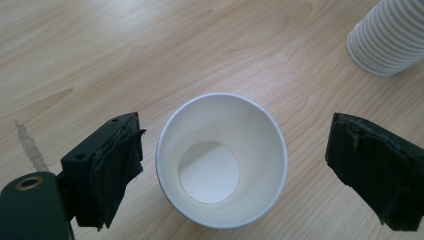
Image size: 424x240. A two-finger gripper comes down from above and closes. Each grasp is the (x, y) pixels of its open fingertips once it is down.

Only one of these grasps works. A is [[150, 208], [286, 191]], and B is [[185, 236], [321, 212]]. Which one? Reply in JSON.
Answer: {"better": "A", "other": "slips"}

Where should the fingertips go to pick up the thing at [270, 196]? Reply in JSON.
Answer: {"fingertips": [[164, 122], [274, 206]]}

